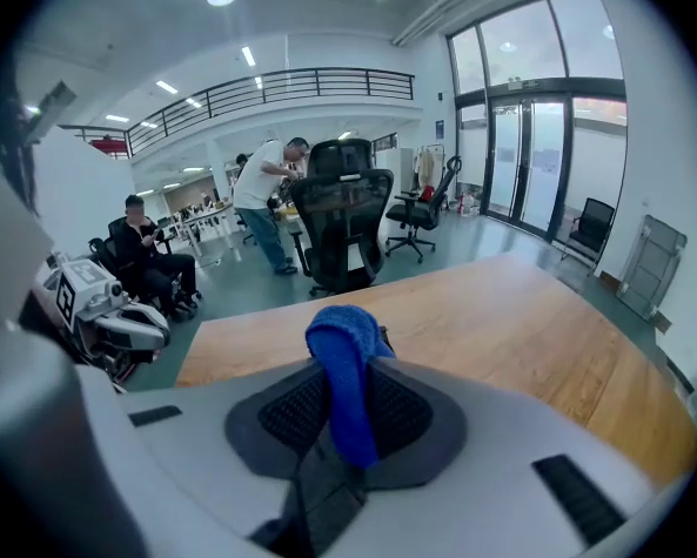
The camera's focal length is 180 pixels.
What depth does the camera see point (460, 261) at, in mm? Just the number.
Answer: 1916
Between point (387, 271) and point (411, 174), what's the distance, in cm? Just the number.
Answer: 445.8
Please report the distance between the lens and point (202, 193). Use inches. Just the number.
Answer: 165.8
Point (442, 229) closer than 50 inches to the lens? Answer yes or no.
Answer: no
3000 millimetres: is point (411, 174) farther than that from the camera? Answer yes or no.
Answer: yes
